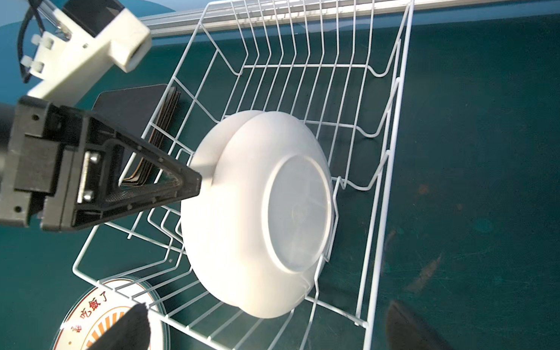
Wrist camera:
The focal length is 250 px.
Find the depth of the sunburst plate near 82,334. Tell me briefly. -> Close to 14.2 in.
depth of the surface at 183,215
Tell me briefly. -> Close to 8.3 in.
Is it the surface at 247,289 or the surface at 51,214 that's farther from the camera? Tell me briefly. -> It would be the surface at 247,289.
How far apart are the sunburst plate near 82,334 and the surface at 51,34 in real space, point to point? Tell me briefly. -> 15.7 in
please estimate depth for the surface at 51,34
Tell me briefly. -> 6.1 in or so.
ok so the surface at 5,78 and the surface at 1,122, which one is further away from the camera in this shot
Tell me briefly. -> That's the surface at 5,78.
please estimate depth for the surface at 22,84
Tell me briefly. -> Approximately 23.3 in.
